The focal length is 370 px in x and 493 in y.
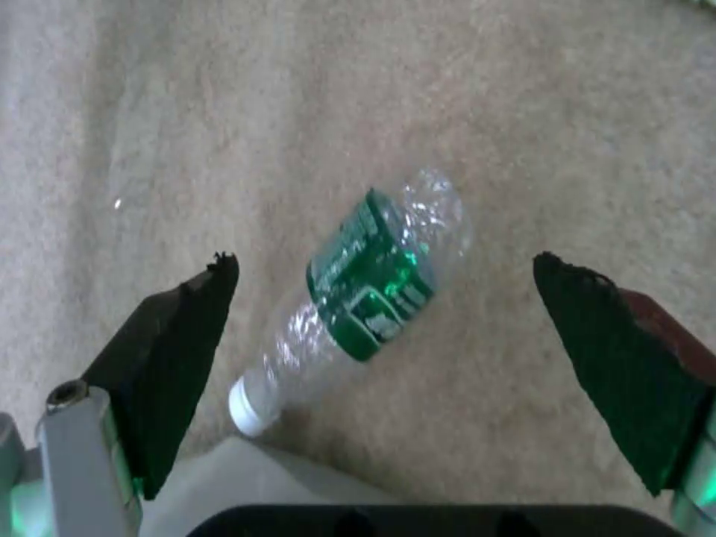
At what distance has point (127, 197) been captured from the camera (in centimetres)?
30.5

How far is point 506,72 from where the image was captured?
0.755 ft

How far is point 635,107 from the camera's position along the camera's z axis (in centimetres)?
21.2

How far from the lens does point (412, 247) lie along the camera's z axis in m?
0.203

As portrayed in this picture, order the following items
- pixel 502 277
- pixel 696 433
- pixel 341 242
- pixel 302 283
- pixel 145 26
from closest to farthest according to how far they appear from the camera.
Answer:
pixel 696 433, pixel 341 242, pixel 502 277, pixel 302 283, pixel 145 26

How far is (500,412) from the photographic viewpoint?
0.747ft

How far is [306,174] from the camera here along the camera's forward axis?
264 millimetres

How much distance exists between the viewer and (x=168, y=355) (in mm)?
84

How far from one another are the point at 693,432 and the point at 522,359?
0.159 meters

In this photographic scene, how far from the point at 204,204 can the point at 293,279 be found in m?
0.088

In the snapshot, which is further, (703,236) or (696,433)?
(703,236)

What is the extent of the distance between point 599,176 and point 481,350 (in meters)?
0.105

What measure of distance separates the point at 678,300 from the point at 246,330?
0.906ft

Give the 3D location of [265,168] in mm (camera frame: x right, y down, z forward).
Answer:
(-70, -58, 273)

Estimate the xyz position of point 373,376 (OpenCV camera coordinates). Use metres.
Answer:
(0.010, 0.054, 0.249)

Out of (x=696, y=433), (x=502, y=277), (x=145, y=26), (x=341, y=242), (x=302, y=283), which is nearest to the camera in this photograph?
(x=696, y=433)

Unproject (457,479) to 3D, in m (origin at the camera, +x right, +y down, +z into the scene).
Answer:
(0.064, 0.101, 0.234)

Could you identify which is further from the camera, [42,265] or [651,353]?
[42,265]

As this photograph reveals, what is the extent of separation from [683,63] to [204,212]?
0.321m

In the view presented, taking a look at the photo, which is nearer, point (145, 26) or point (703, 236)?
point (703, 236)

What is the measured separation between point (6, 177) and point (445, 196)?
40.2 centimetres

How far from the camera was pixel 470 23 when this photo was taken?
236 mm

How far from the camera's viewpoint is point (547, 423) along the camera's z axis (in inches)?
8.70
